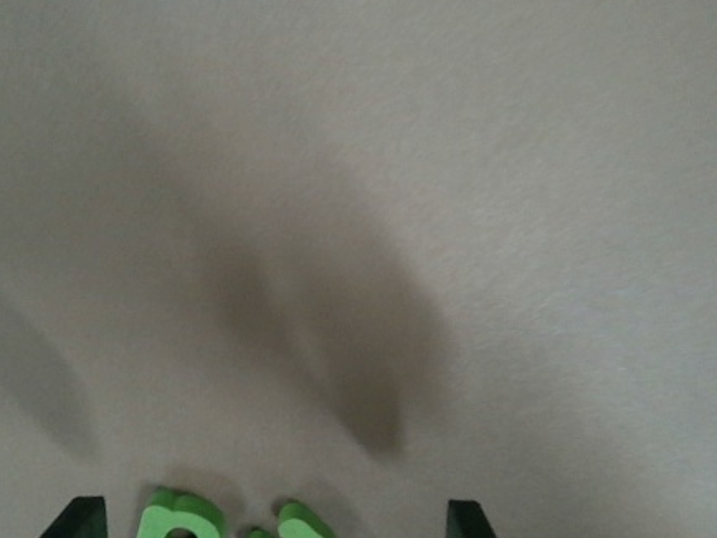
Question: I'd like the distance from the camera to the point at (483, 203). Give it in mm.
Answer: Around 160 millimeters.

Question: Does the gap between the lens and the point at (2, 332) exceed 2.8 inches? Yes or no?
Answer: Yes.

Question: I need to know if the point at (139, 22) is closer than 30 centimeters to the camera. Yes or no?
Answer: Yes.

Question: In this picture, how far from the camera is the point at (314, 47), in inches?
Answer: Around 5.8 inches.

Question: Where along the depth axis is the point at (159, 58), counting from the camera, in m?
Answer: Around 0.147 meters.

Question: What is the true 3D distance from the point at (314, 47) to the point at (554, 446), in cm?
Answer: Around 12.2 centimeters.

